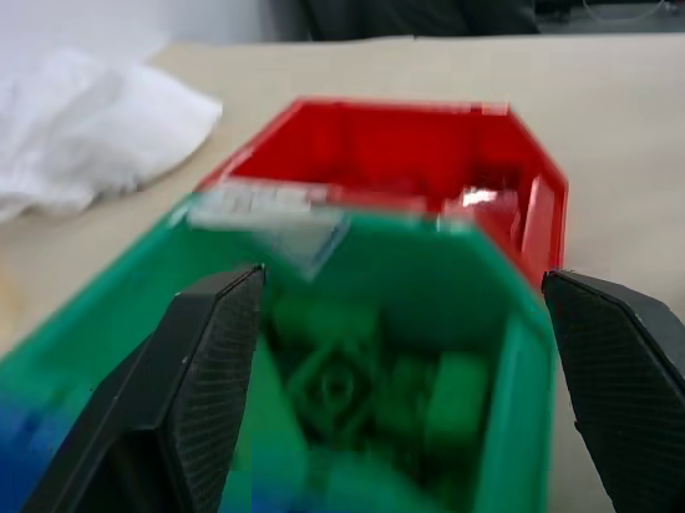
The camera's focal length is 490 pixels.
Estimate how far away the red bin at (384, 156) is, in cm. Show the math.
Actual size: about 19.0 cm
Endpoints: (270, 123), (564, 209)
Size in the image = sqrt((564 - 270)^2 + (209 - 123)^2) = 306 px
Distance from the camera = focal length * actual size / size in the image = 490 * 19.0 / 306 = 30.4 cm
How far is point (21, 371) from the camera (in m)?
0.16
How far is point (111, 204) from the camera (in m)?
0.41
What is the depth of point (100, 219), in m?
0.40
